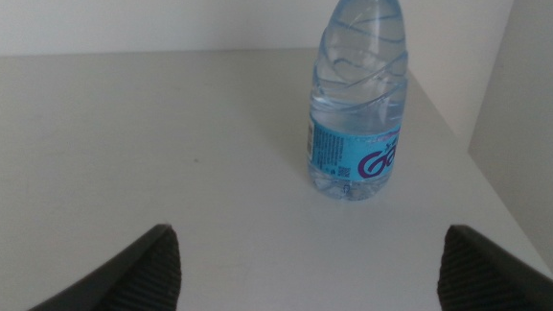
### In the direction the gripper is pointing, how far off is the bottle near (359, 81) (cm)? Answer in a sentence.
That'd be 15.9 centimeters.

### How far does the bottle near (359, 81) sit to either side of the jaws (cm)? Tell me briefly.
Approximately 3.7 centimeters right.

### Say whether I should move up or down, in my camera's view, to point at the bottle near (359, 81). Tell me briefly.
Up.

